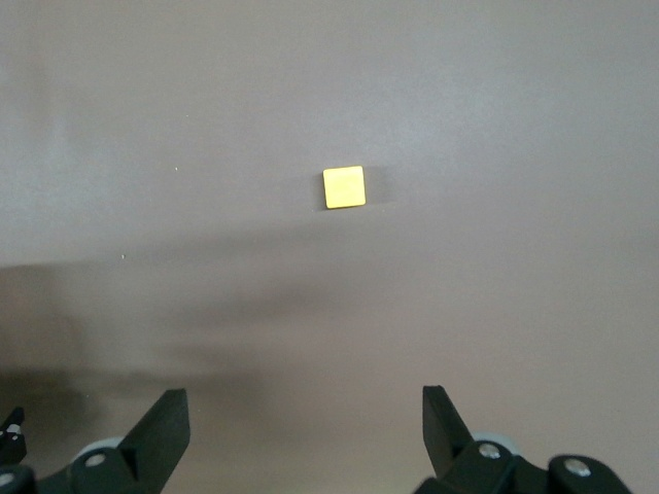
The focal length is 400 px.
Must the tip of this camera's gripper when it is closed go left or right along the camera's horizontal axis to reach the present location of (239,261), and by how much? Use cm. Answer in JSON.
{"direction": "left", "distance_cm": 12.3}

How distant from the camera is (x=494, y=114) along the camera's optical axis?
1.737ft

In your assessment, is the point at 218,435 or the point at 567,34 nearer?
the point at 567,34

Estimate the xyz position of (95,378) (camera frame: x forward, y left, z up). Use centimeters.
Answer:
(61.6, 37.0, -20.2)

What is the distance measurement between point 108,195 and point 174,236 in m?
0.109

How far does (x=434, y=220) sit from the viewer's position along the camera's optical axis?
0.557m

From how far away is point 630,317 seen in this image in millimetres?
573

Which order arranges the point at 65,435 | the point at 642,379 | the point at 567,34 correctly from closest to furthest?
the point at 567,34
the point at 642,379
the point at 65,435

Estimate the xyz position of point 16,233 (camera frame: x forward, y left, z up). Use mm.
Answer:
(578, 461, 23)

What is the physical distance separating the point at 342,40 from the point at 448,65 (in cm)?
14.3

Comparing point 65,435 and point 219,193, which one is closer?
point 219,193

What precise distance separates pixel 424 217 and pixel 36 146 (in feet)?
1.819

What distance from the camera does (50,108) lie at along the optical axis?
545 mm

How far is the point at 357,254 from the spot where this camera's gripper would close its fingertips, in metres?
0.412

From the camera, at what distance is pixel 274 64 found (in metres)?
0.527

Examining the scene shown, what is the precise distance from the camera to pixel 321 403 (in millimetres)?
612

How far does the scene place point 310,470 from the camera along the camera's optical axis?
2.079ft

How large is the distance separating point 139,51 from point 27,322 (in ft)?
1.432

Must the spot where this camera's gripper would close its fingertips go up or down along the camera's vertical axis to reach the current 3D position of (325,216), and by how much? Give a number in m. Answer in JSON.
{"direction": "up", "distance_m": 0.105}

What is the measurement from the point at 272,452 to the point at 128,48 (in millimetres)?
626

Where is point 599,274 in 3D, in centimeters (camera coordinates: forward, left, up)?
(56.3, -38.2, -3.7)

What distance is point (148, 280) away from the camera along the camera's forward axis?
58.5cm

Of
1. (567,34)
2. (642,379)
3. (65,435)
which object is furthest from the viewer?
(65,435)

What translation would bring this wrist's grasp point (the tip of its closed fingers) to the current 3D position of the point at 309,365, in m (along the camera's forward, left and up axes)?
(0.438, 0.023, -0.117)

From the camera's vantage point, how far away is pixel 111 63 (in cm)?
53.3

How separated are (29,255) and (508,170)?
700 millimetres
